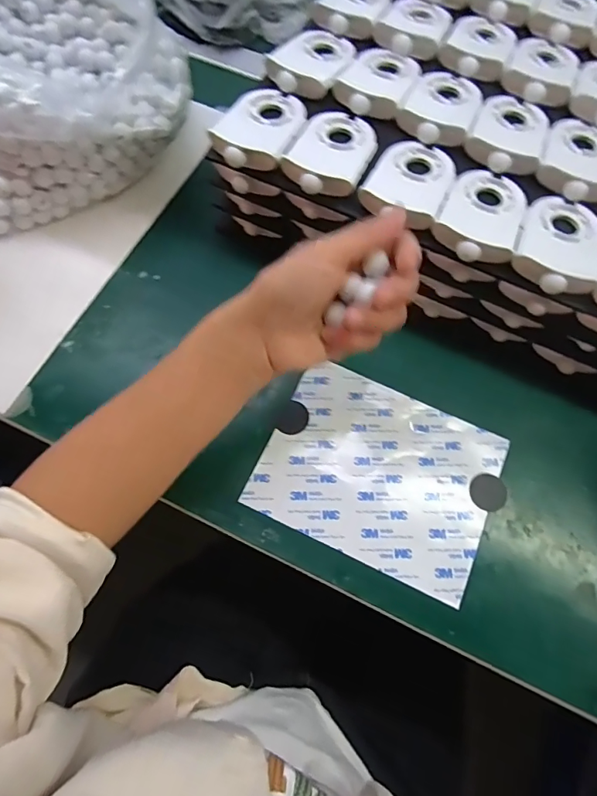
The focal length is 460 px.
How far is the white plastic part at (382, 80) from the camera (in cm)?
38.8
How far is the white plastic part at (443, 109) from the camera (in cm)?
37.7
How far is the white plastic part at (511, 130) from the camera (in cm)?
36.8
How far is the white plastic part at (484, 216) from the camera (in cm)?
34.0
